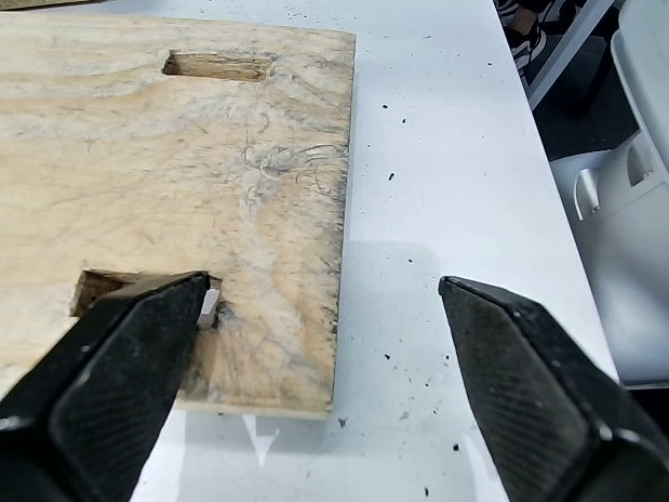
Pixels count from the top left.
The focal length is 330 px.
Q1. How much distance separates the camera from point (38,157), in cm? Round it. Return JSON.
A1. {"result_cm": 11}

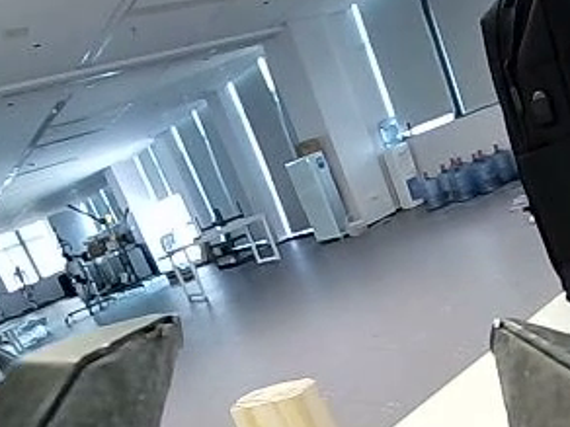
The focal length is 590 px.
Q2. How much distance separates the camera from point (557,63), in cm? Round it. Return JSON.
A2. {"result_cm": 67}

